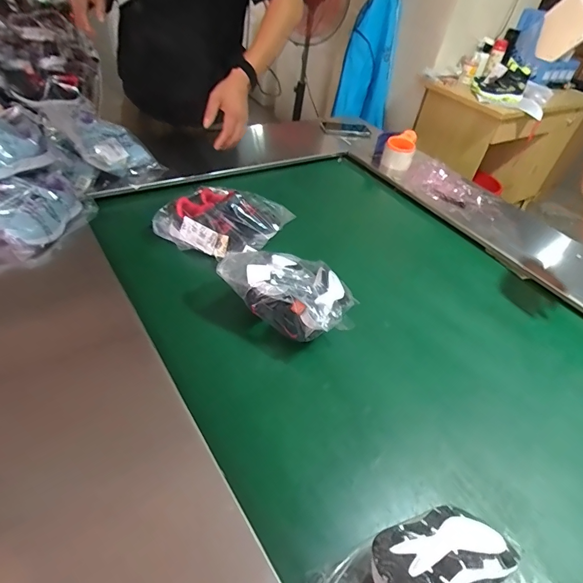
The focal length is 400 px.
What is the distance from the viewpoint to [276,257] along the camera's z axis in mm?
737

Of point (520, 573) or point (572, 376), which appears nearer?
point (520, 573)

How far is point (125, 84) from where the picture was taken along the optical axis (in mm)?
1172

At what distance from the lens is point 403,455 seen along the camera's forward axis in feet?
1.824

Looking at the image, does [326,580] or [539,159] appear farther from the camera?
[539,159]

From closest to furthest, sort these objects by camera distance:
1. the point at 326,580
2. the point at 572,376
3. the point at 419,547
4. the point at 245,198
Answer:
the point at 326,580 → the point at 419,547 → the point at 572,376 → the point at 245,198

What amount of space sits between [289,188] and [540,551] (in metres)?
0.943

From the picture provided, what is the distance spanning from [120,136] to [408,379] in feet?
2.684

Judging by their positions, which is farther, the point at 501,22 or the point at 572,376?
the point at 501,22

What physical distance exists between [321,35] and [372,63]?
0.305 m

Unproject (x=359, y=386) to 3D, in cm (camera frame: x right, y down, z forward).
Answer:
(10.5, 14.7, 62.6)

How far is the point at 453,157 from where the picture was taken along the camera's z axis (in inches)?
75.40

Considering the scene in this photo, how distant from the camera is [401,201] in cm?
109.5

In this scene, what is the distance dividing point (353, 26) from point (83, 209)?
190.9 centimetres

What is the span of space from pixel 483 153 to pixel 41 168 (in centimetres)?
177.2

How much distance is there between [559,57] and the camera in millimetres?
2008

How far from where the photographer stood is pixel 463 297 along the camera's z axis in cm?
81.8

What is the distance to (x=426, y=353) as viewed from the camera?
699 mm

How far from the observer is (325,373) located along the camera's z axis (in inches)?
25.22

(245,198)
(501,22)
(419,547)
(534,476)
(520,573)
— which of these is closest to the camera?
(419,547)

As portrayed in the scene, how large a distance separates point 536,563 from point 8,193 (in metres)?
0.972

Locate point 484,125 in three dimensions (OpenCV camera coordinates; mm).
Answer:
(849, -729, 1777)

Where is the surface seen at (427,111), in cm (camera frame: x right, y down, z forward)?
(67.4, -89.3, 199.6)
